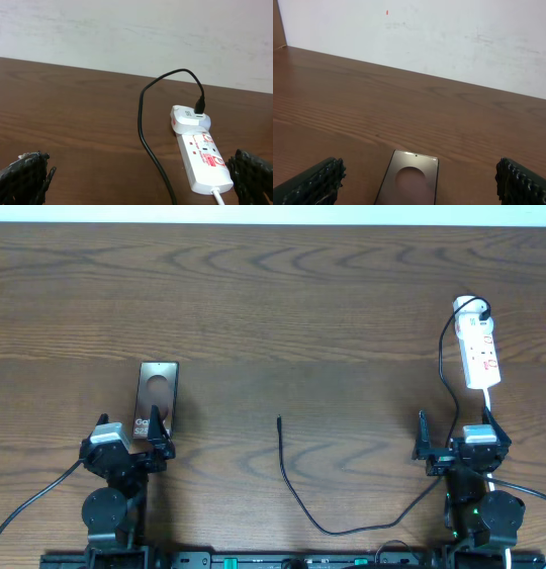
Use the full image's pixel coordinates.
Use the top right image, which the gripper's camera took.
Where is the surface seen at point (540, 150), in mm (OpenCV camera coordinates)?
(269, 99, 361)

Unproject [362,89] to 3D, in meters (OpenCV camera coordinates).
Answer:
(-0.120, -0.033, 0.479)

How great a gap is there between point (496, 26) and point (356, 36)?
1.395ft

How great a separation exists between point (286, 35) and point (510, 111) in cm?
75.3

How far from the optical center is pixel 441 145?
0.34 meters

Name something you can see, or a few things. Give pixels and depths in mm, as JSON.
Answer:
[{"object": "white wall", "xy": [465, 40], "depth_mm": 540}]

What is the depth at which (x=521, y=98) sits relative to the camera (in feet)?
1.82

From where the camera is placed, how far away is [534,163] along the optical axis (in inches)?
13.00

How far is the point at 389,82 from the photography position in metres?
0.53

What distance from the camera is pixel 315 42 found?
639 mm

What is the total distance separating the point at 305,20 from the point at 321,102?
355mm

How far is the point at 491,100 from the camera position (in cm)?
51.7

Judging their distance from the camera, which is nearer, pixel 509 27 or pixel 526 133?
pixel 526 133

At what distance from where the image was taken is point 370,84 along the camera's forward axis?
509 millimetres

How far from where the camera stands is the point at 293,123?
348 millimetres

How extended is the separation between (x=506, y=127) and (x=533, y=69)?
0.848 feet

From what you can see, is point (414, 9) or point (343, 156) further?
point (414, 9)
